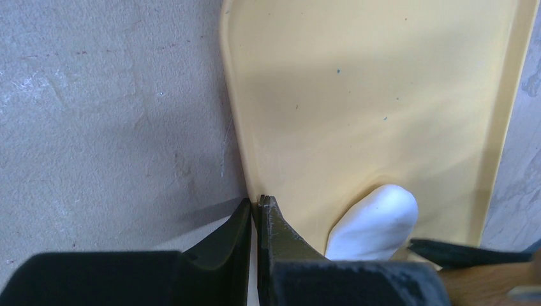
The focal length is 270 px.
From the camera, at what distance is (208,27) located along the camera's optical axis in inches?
4.49

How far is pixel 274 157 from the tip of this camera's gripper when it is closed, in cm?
2.4

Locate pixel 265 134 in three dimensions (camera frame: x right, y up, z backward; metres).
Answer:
(-0.005, 0.011, -0.142)

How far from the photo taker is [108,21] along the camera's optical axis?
9.9cm

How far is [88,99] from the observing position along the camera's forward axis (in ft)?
0.343

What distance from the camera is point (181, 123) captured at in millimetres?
122

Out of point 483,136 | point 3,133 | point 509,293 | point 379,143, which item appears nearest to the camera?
point 3,133

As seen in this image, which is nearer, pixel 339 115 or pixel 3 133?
pixel 3 133

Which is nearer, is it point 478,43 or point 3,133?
point 3,133

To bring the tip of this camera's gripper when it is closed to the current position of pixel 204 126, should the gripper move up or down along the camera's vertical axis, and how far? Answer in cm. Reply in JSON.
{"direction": "up", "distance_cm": 3.8}

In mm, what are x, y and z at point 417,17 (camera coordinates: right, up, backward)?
(84, 81, -160)

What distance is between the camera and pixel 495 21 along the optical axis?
0.193 m

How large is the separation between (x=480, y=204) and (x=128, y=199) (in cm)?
30.7

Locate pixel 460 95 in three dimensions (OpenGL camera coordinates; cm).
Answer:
(13.9, 4.4, -20.3)

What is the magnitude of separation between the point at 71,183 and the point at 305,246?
9.8 cm

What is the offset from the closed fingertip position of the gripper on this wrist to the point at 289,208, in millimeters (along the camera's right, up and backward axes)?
(17, -8, -17)

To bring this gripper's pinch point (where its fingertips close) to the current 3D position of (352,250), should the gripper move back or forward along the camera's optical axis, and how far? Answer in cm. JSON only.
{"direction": "forward", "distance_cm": 4.5}

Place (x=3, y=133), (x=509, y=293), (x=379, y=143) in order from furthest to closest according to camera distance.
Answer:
(x=379, y=143) → (x=509, y=293) → (x=3, y=133)

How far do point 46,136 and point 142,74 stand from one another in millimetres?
42

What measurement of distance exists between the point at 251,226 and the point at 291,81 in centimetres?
7.6

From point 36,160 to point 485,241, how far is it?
1.324 feet

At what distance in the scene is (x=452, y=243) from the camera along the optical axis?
155mm

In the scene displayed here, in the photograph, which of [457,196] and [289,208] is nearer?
[289,208]

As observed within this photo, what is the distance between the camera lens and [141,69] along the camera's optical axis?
10.9cm

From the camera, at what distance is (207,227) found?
0.146m

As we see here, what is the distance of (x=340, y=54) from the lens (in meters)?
0.146

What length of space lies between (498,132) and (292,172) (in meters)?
0.206
